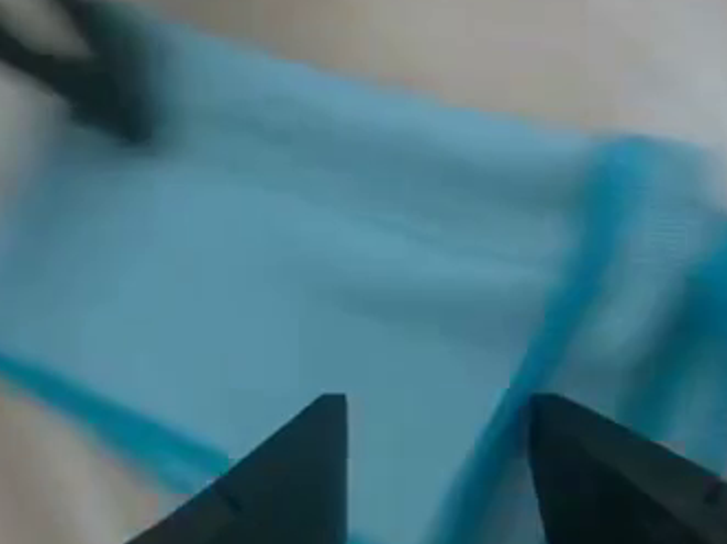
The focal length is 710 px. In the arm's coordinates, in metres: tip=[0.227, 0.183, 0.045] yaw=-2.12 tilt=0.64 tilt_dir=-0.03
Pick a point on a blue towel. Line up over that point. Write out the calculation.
Blue towel: pixel (381, 246)
Spot straight below the gripper: (508, 420)
Offset right in the image ~ -0.031 m
Offset up in the image ~ 0.044 m
Image right, in the arm's axes = (cos(yaw), sin(yaw)) = (cos(-2.12), sin(-2.12)) = (-0.522, -0.853)
Image up, in the arm's axes = (-sin(yaw), cos(yaw)) = (0.853, -0.522)
Move = offset right * image right + offset up * image up = -0.031 * (-0.522, -0.853) + 0.044 * (0.853, -0.522) = (0.054, 0.003) m
New position = tip + move = (0.227, 0.183) + (0.054, 0.003) = (0.281, 0.186) m
Distance to move = sqrt(0.054**2 + 0.003**2) = 0.054 m
Lined up before moving (within 0.02 m)? 0.054 >= 0.02, so no
